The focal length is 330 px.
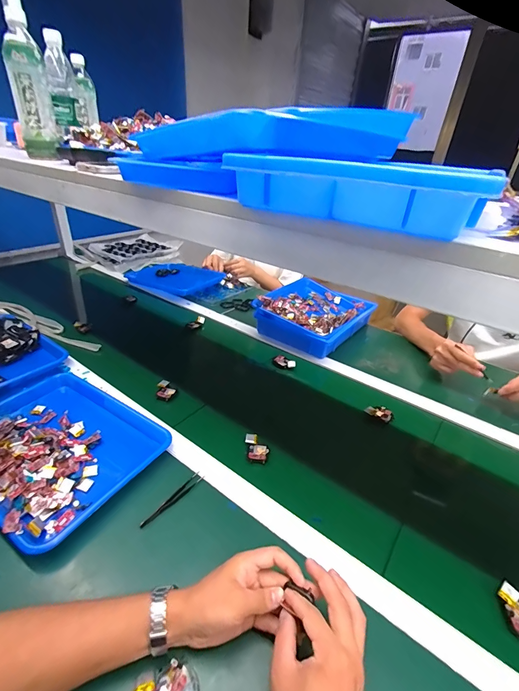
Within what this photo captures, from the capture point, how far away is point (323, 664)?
275mm

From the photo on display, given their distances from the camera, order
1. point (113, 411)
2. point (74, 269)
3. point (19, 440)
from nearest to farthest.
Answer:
point (19, 440) < point (113, 411) < point (74, 269)

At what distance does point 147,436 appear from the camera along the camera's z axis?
568 mm

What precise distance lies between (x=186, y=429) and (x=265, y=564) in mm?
316

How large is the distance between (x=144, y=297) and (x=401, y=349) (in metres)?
0.81

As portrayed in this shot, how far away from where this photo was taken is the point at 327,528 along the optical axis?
0.48 meters

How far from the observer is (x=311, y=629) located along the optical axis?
303 millimetres

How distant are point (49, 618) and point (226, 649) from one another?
18.3 cm

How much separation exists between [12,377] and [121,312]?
1.552 ft

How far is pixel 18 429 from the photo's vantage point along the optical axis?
0.56 meters

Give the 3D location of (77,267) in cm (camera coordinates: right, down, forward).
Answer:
(-70.7, -30.1, 127.4)

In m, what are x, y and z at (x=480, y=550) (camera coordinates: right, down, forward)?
(0.624, 0.580, 0.941)

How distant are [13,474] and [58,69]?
0.75 m

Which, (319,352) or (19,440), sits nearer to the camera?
(19,440)

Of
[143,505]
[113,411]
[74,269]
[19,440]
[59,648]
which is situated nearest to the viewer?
[59,648]

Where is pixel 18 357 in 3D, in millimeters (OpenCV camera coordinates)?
(-555, 28, 747)

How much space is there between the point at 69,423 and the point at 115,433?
96mm

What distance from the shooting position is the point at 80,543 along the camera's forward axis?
0.43 meters

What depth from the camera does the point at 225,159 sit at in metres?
0.30

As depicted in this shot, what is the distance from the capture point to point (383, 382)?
0.83 m

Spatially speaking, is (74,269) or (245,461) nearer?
(245,461)

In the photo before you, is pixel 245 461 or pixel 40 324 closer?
pixel 245 461

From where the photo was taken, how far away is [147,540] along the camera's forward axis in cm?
44.9
